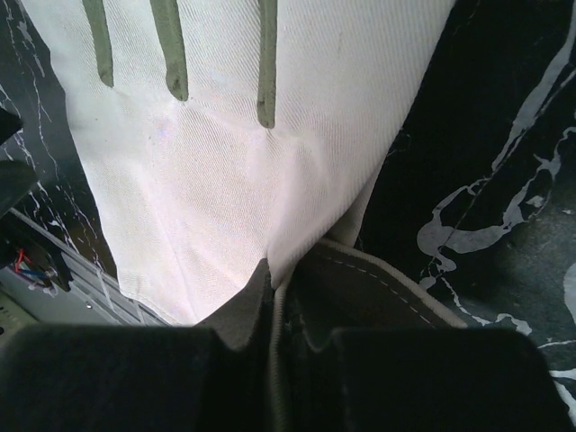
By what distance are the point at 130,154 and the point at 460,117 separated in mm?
134

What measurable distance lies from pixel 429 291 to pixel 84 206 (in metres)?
0.242

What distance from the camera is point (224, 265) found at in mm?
168

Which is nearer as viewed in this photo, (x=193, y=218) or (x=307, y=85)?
(x=307, y=85)

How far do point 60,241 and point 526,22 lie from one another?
1.246ft

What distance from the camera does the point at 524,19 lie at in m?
0.073

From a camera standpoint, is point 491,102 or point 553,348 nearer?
point 491,102

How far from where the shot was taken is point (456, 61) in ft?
0.275

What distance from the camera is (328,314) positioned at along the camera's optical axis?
0.281ft

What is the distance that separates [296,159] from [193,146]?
0.048 m

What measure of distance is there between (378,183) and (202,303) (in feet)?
0.422

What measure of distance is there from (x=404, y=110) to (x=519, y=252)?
0.175 feet

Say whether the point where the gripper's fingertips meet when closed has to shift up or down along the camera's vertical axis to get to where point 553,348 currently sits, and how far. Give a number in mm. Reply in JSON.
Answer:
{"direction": "down", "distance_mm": 21}

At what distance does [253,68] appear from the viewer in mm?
101

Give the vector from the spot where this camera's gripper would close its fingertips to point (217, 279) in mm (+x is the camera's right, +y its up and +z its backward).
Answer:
(-33, -10, -28)

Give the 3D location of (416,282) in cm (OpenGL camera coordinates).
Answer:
(4.6, -2.2, -12.6)

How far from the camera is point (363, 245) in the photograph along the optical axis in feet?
0.427

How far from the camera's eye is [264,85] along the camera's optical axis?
102mm

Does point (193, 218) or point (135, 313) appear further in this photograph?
point (135, 313)

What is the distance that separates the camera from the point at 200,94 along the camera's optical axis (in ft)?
0.386

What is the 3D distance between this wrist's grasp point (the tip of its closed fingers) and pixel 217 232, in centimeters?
3.3

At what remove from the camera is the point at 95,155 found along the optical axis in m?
0.165

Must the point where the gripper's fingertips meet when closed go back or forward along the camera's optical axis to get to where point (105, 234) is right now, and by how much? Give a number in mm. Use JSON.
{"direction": "forward", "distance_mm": 54}

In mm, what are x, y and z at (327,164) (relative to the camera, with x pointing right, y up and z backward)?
(11, 16, -101)

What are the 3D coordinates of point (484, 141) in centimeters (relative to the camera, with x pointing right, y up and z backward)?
(5.0, 2.0, -9.0)

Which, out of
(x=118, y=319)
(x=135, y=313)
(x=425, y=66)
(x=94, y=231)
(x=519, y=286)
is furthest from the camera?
(x=118, y=319)

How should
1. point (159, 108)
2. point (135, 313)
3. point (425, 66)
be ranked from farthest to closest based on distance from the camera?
point (135, 313), point (159, 108), point (425, 66)
